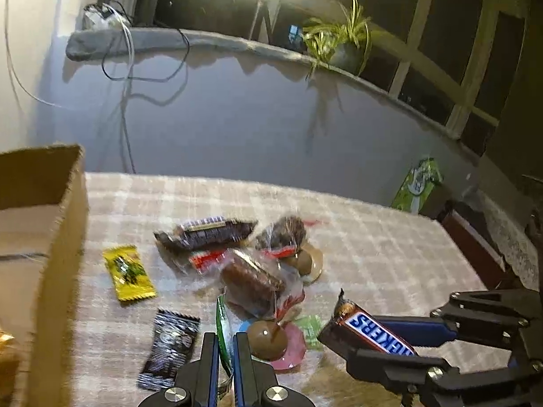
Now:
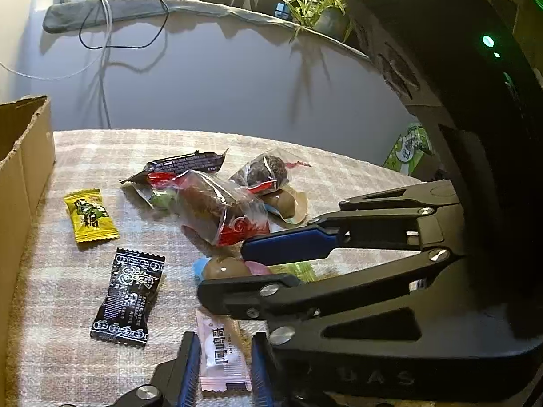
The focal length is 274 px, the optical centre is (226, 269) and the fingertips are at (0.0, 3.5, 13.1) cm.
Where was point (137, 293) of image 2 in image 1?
[177, 351]
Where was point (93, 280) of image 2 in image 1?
[136, 336]
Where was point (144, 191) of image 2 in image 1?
[180, 257]
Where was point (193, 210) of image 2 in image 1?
[236, 286]
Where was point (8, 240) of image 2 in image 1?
[58, 298]
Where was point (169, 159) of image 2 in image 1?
[202, 229]
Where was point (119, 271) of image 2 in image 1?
[161, 331]
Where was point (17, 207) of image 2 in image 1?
[64, 265]
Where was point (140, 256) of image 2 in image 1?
[179, 317]
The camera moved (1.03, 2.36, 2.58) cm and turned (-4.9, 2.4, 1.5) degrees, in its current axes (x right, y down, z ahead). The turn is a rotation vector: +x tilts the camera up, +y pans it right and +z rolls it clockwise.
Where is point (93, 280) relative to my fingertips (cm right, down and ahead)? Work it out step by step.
Match in image 1: (136, 336)
Lens distortion: too large to triangulate
Depth by eye ≈ 13.9 cm
Right of the camera ≈ -7.4 cm
Down from the camera ≈ 0.6 cm
From the fingertips = (right, down, depth) − fingertips = (-7.4, 0.6, 13.9) − (0.0, 3.5, 13.1) = (-7.4, -2.9, 0.8) cm
Would the fingertips close on that exact spot? no
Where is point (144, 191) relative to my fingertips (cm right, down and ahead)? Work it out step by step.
Match in image 1: (180, 257)
Lens distortion: too large to triangulate
Depth by eye ≈ 17.2 cm
Right of the camera ≈ -5.5 cm
Down from the camera ≈ -5.3 cm
From the fingertips = (right, down, depth) − fingertips = (-5.5, -5.3, 17.2) − (0.0, 3.5, 13.1) = (-5.5, -8.8, 4.1) cm
Would the fingertips close on that exact spot? no
